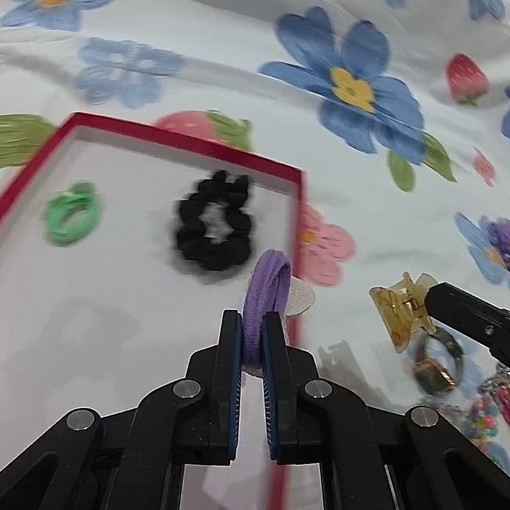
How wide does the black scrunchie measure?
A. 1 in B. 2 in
B. 2 in

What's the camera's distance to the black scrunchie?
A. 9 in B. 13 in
A. 9 in

